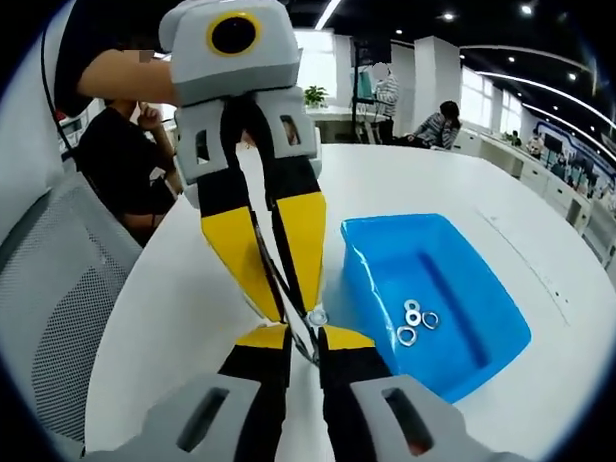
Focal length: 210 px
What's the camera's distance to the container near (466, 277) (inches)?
Depth: 6.2 inches.
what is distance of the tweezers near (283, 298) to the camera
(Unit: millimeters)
Looks like 81 millimeters.
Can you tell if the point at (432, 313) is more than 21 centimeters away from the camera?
No
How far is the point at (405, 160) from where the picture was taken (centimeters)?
Approximately 54.8 centimeters.
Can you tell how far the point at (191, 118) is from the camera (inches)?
The camera is 3.8 inches from the point at (191, 118).
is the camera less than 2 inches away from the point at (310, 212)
No
